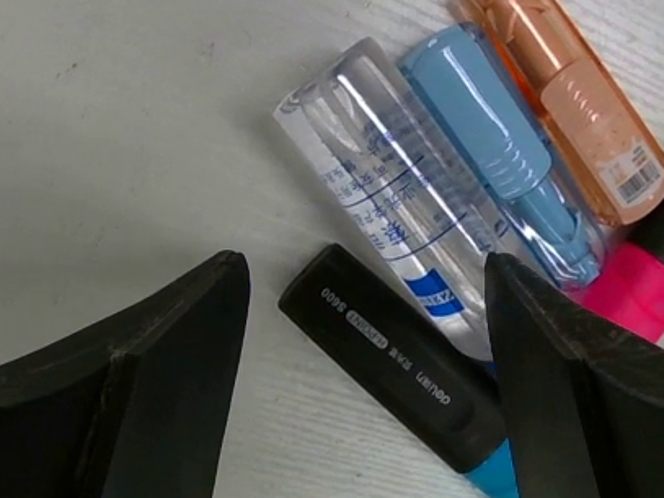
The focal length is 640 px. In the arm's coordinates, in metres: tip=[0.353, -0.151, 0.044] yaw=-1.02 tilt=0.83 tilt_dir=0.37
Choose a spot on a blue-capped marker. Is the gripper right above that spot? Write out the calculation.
Blue-capped marker: pixel (389, 353)
Spot straight below the gripper: (351, 248)
Error right in the picture ~ 0.009 m
Error up in the picture ~ -0.028 m
Picture right, in the arm's axes = (cos(yaw), sin(yaw)) = (cos(-1.02), sin(-1.02)) = (0.523, -0.852)
Picture up, in the arm's axes = (-sin(yaw), cos(yaw)) = (0.852, 0.523)
Move = error right * picture right + error up * picture up = 0.009 * (0.523, -0.852) + (-0.028) * (0.852, 0.523) = (-0.019, -0.022) m
New position = tip + move = (0.353, -0.151) + (-0.019, -0.022) = (0.334, -0.173) m
Length of the move = sqrt((-0.019)**2 + (-0.022)**2) = 0.029 m
Lined up (within 0.02 m)? 0.029 >= 0.02, so no
